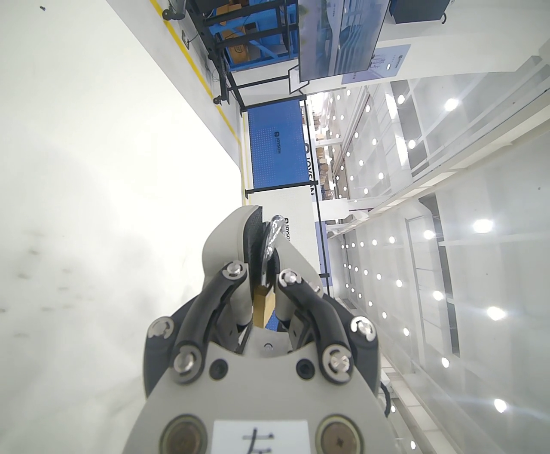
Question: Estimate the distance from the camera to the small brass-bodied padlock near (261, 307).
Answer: 0.4 feet.

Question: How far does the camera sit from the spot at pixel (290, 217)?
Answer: 10.1 feet.

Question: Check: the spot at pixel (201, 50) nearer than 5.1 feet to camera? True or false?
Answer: False.

